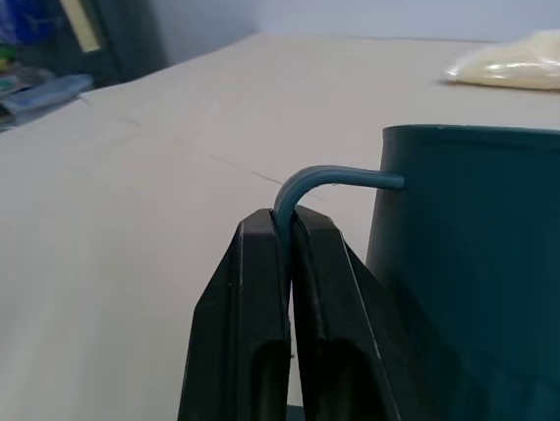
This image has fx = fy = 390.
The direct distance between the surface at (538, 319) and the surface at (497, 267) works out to 11mm.
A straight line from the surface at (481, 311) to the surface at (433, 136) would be 35mm long.
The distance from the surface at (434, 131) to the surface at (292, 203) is 33mm.
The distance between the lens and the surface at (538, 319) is 70mm.
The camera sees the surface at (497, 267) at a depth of 72mm.
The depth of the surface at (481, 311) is 75mm.
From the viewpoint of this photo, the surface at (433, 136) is 81mm away.
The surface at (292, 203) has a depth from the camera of 85mm.
